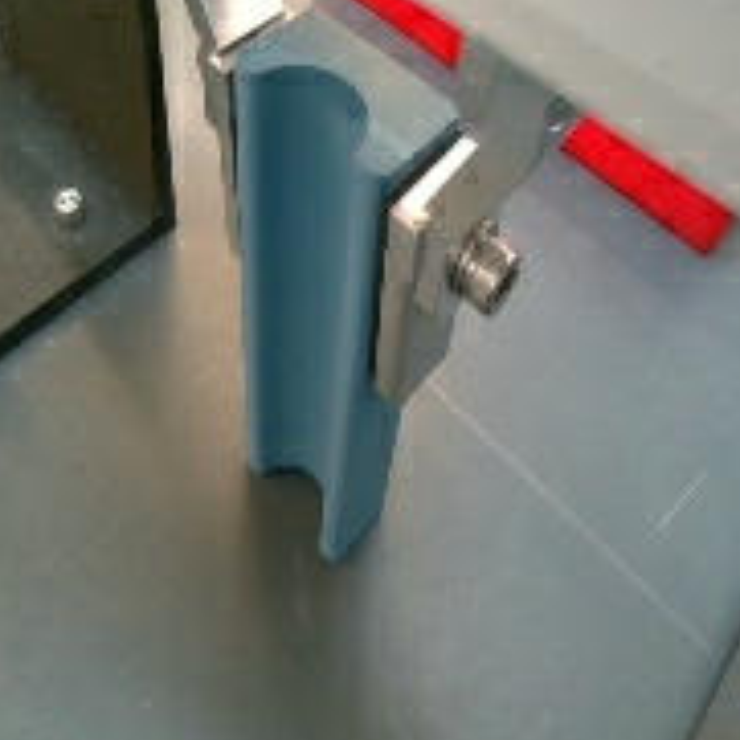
Find the distance between point x=63, y=406 and the camera.
Approximately 8 inches.
Report the depth value at point x=202, y=173.
I'd say 10 inches.
Figure out whether point x=96, y=112 or point x=284, y=161 is nearer the camera.
Pretty sure it's point x=284, y=161.
Not the pixel distance, the real one: how far is point x=63, y=406 from point x=509, y=22?
Best guess: 7 inches.
i need the depth for point x=509, y=22
It's about 3 inches away.
Could you estimate how far point x=112, y=623 is from the camera?
Point x=112, y=623 sits about 6 inches away.
So how far away from us is point x=345, y=574 in this picture?
7 inches from the camera.
